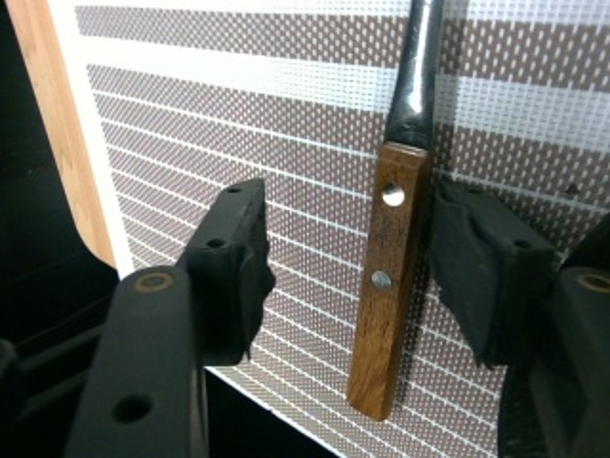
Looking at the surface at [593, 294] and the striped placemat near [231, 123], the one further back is the striped placemat near [231, 123].
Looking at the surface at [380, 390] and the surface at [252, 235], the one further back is the surface at [380, 390].
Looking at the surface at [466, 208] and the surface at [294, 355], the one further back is the surface at [294, 355].
